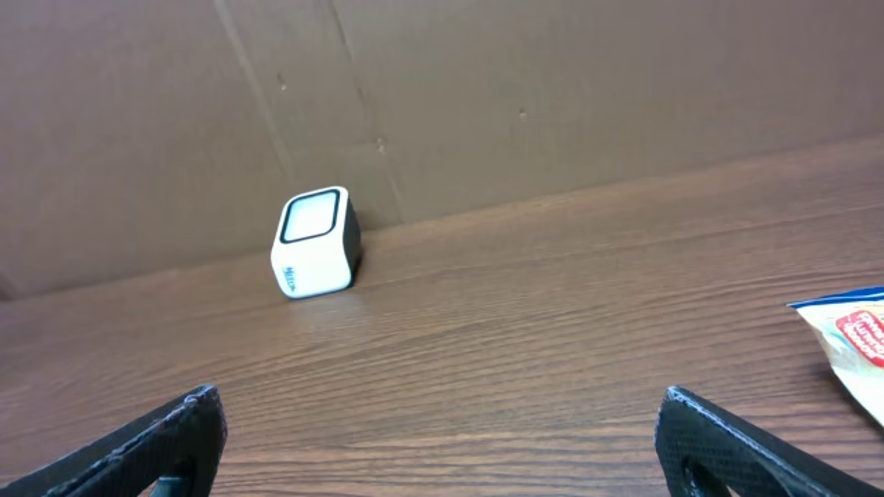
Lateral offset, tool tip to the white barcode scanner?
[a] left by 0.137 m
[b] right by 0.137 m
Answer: a
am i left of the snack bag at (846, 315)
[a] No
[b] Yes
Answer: b
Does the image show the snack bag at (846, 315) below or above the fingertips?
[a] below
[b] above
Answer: b
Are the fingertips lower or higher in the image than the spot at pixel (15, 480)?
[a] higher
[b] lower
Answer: a
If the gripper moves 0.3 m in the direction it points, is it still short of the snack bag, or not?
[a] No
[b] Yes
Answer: a
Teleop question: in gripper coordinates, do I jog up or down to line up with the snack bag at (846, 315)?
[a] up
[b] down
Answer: b
